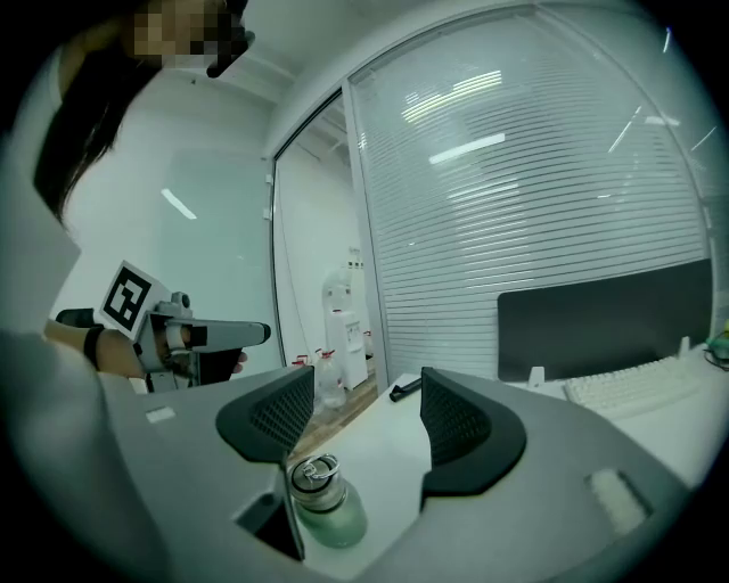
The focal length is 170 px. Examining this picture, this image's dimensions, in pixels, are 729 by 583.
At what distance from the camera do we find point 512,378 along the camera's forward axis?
0.331 metres

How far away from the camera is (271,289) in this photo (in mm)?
1209

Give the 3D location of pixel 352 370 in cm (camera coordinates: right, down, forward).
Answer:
(-13.2, 92.5, 170.5)

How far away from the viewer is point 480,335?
426 millimetres

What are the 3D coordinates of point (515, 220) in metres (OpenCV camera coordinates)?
(0.400, -0.169, 0.355)

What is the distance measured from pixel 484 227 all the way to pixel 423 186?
23.8cm

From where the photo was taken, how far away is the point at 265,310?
1162 millimetres

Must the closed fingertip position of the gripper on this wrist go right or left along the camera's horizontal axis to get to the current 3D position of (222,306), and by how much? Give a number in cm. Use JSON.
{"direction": "left", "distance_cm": 96.2}

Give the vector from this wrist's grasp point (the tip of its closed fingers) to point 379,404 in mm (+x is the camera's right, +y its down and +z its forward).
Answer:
(46, 265, 288)

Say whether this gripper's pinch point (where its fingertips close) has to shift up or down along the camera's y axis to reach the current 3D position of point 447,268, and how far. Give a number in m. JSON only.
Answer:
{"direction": "up", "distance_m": 0.100}

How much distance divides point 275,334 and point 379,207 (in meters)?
1.145

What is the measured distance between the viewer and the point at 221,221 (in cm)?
98.1

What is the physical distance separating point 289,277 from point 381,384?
4.435 ft

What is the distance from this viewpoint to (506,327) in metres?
0.348

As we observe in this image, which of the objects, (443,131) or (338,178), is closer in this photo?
(443,131)

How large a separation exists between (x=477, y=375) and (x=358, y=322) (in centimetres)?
153.0

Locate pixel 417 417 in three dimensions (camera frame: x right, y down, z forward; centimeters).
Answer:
(11.9, 30.5, 32.4)

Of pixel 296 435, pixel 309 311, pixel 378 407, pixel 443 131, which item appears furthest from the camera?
pixel 309 311

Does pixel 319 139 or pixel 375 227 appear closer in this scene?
pixel 375 227

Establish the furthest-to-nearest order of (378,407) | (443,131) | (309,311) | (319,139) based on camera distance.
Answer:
1. (319,139)
2. (309,311)
3. (443,131)
4. (378,407)

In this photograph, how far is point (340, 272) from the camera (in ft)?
6.516

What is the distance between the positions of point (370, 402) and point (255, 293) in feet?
4.631

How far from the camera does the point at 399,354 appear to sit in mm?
582

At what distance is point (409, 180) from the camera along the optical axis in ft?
1.754

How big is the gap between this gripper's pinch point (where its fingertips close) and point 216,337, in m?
0.133

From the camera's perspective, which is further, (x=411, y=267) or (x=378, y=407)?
(x=411, y=267)

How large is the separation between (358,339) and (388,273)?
1418 millimetres
